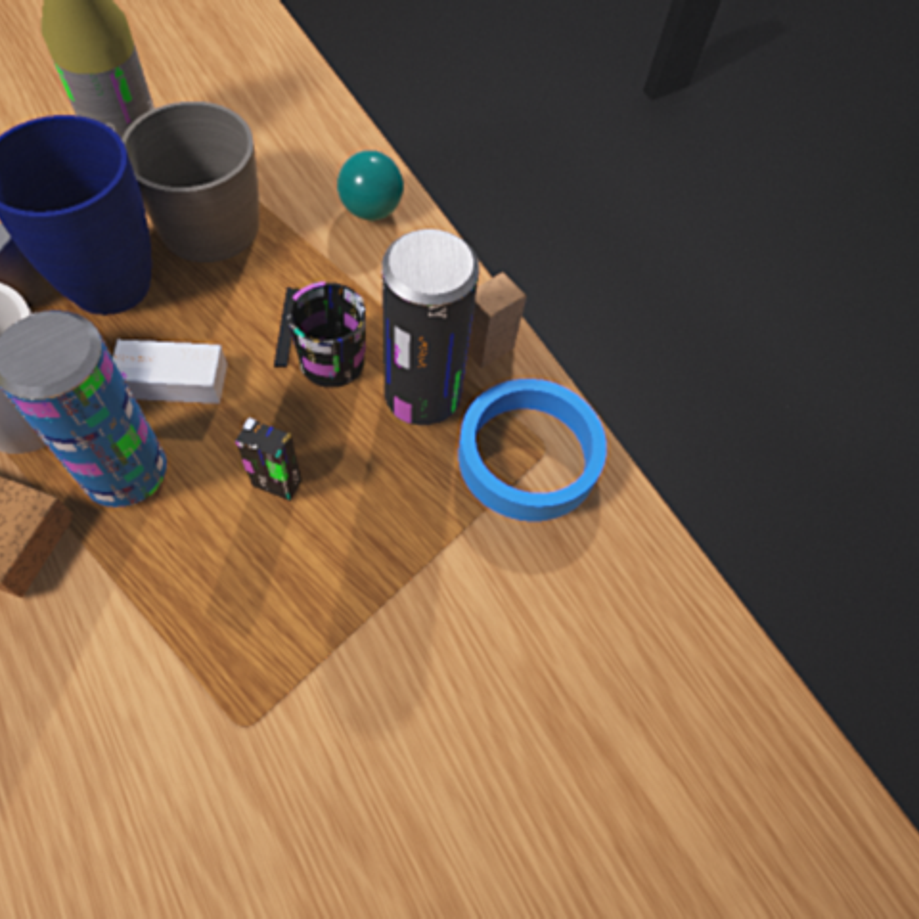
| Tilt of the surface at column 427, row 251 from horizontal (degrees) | 0° |
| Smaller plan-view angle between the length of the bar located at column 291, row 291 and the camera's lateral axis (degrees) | 89° |
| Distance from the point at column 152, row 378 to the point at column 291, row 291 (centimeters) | 12.4 centimetres |
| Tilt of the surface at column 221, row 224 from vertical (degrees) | 6° |
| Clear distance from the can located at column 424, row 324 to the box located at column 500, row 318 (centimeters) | 2.1 centimetres |
